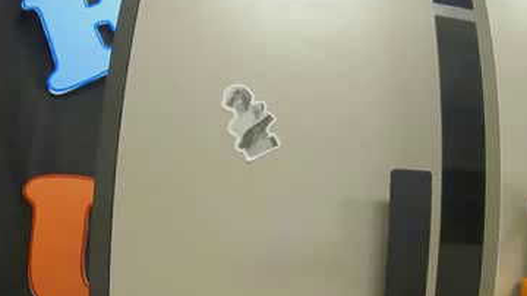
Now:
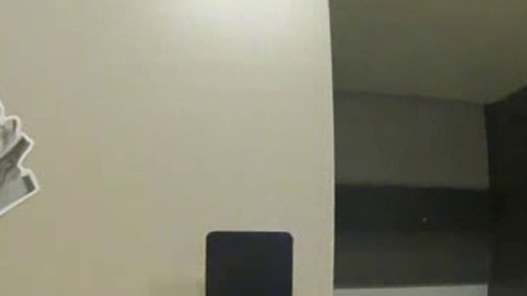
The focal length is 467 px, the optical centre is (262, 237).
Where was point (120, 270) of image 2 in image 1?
[330, 193]
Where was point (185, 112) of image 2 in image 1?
[365, 109]
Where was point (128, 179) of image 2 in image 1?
[335, 143]
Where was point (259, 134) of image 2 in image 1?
[405, 124]
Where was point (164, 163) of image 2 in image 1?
[355, 136]
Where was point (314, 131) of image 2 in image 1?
[432, 124]
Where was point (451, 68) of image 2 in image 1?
hidden
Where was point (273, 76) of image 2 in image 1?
[411, 93]
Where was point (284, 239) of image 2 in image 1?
[429, 176]
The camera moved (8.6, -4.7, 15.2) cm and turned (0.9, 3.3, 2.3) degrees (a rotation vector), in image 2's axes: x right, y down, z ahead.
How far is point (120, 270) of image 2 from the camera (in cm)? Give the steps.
Match in image 1: (330, 193)
Lens distortion: too large to triangulate
Depth by eye ≈ 18.3 cm
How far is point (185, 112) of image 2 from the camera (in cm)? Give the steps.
Match in image 1: (365, 109)
Lens distortion: too large to triangulate
Depth by eye ≈ 18.6 cm
